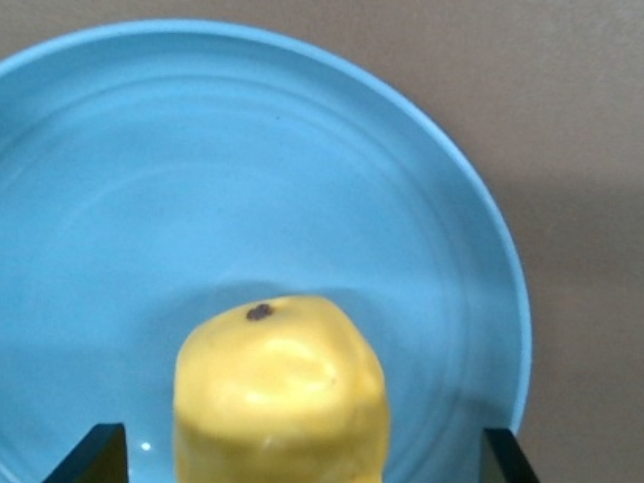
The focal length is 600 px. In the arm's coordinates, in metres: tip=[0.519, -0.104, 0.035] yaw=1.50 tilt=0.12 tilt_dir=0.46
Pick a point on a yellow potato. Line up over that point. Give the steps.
Yellow potato: at (284, 435)
Spot straight below the gripper: (308, 441)
Error right in the picture ~ -0.006 m
Error up in the picture ~ 0.007 m
Picture right, in the arm's axes = (cos(yaw), sin(yaw)) = (cos(1.50), sin(1.50)) = (0.071, 0.997)
Picture up, in the arm's axes = (-sin(yaw), cos(yaw)) = (-0.997, 0.071)
Move = error right * picture right + error up * picture up = -0.006 * (0.071, 0.997) + 0.007 * (-0.997, 0.071) = (-0.007, -0.005) m
Target = tip + move = (0.519, -0.104) + (-0.007, -0.005) = (0.512, -0.109) m
Distance to move = sqrt((-0.007)**2 + (-0.005)**2) = 0.009 m
Lined up before the move (within 0.02 m)? 0.009 < 0.02, so yes
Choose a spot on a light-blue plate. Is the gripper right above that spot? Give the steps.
Light-blue plate: at (36, 205)
Spot straight below the gripper: (308, 441)
Error right in the picture ~ -0.081 m
Error up in the picture ~ 0.060 m
Picture right, in the arm's axes = (cos(yaw), sin(yaw)) = (cos(1.50), sin(1.50)) = (0.071, 0.997)
Picture up, in the arm's axes = (-sin(yaw), cos(yaw)) = (-0.997, 0.071)
Move = error right * picture right + error up * picture up = -0.081 * (0.071, 0.997) + 0.060 * (-0.997, 0.071) = (-0.066, -0.076) m
Target = tip + move = (0.519, -0.104) + (-0.066, -0.076) = (0.453, -0.180) m
Distance to move = sqrt((-0.066)**2 + (-0.076)**2) = 0.101 m
Lined up (within 0.02 m)? 0.101 >= 0.02, so no
